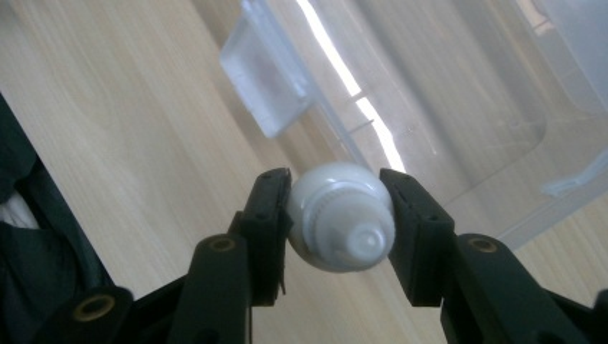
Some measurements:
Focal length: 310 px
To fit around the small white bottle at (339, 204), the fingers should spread 2.6 cm.
